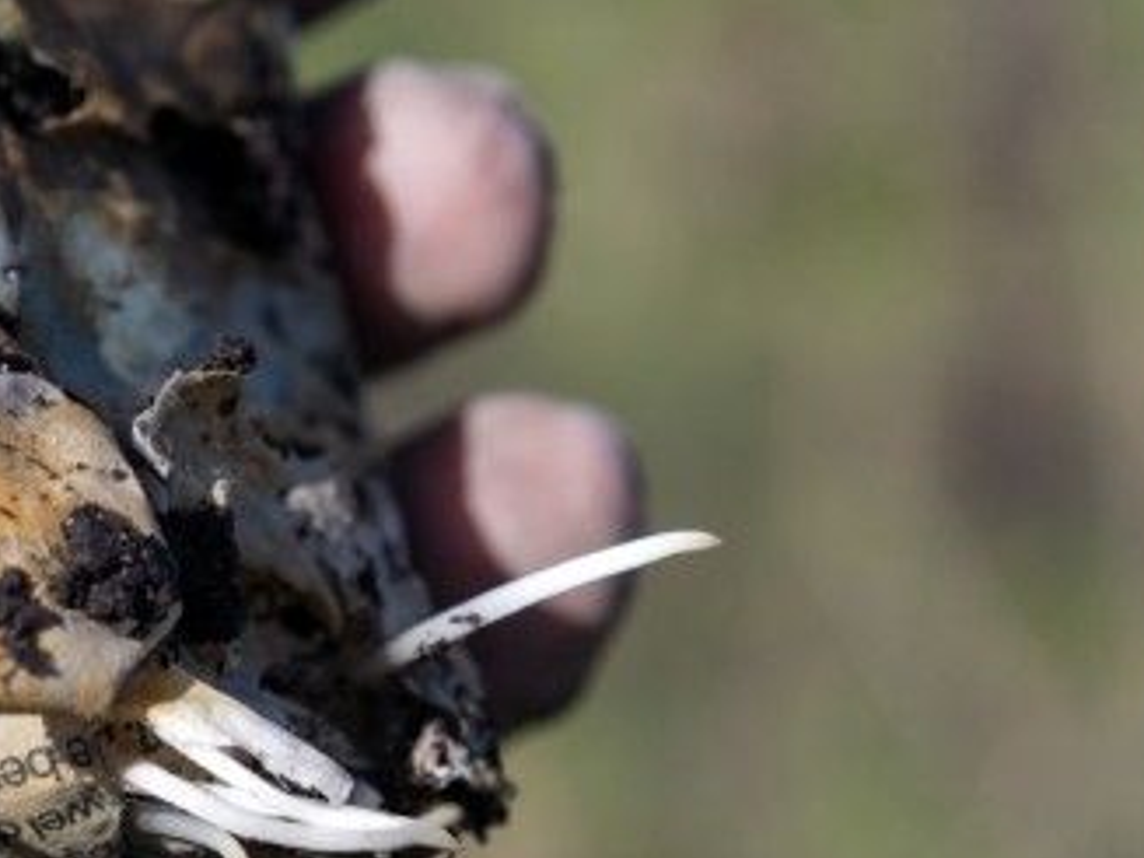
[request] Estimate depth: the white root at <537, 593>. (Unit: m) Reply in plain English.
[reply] Looks like 0.255 m.
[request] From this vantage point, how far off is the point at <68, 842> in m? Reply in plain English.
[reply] It's roughly 0.238 m from the lens.
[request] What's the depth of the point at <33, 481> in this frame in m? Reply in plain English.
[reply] About 0.233 m from the camera.
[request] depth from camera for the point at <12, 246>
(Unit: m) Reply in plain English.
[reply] 0.251 m.
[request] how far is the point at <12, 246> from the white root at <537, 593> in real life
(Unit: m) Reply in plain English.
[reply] That's roughly 0.044 m.
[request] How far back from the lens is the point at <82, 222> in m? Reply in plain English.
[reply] Close to 0.260 m.
